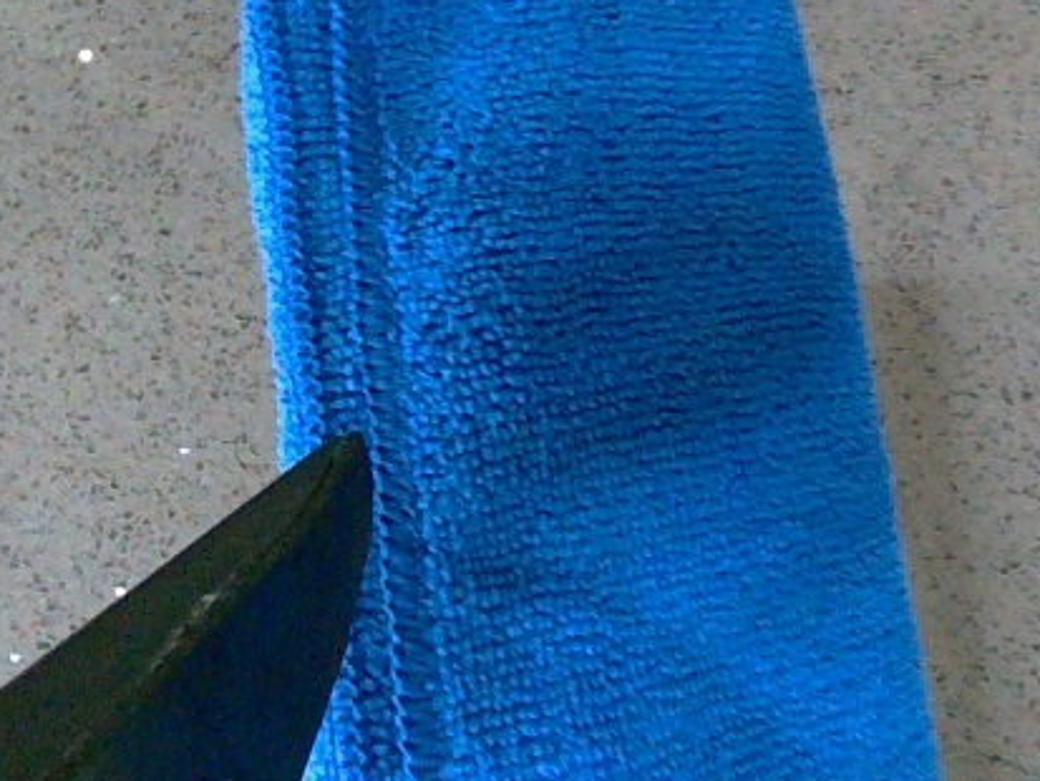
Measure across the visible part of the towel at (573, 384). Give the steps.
True size ≈ 8.7 cm
Opposite edges: (281, 415), (870, 354)
Apparent size = sqrt((870 - 281)^2 + (415 - 354)^2) = 592 px
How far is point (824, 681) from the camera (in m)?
0.140
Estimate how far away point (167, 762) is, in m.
0.068
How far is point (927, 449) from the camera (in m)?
0.275
